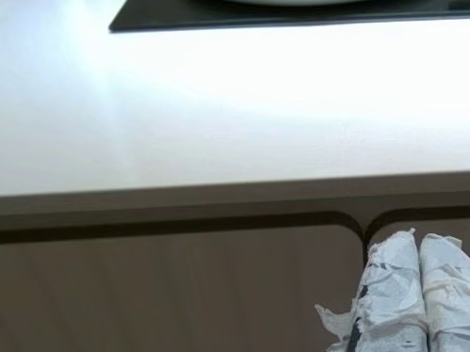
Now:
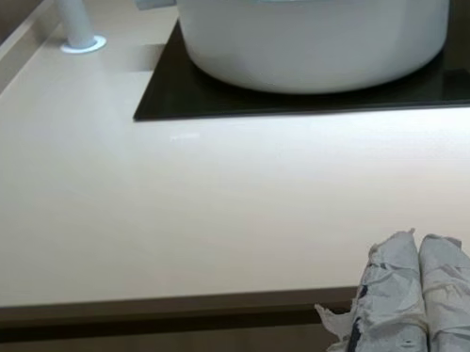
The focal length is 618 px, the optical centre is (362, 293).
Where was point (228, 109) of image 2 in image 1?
[214, 20]
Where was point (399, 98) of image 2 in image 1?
[401, 9]
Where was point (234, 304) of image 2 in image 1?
[211, 198]
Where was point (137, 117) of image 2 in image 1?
[114, 27]
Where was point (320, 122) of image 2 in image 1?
[314, 31]
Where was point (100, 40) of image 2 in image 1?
out of view
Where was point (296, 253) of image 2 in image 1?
[283, 147]
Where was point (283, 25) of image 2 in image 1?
out of view
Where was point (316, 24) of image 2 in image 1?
out of view
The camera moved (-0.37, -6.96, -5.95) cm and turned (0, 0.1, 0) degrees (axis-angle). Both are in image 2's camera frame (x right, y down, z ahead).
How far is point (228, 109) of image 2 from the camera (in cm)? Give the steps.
Match in image 1: (214, 20)
Lens distortion: small
Without the rotation = (214, 20) rotated by (0, -0.1, 0) degrees = (213, 20)
Parallax in y = 20 − 109 = -89 px
Pixels from centre = 20 − 293 = -273 px
Depth = (focal length × move down − pixels from centre × move ahead) ÷ parallax = (618 × (-6.96) − (-273) × (-5.95)) ÷ (-89) = (-4301.28 − 1624.35) ÷ (-89) = -5925.63 ÷ (-89) = 66.6 cm
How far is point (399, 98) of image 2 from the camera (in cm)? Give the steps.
Match in image 1: (401, 9)
Lens distortion: small
Without the rotation = (401, 9) rotated by (0, -0.1, 0) degrees = (400, 9)
Parallax in y = 9 − 98 = -89 px
Pixels from centre = 9 − 293 = -284 px
Depth = (focal length × move down − pixels from centre × move ahead) ÷ parallax = (618 × (-6.96) − (-284) × (-5.95)) ÷ (-89) = (-4301.28 − 1689.8) ÷ (-89) = -5991.08 ÷ (-89) = 67.3 cm
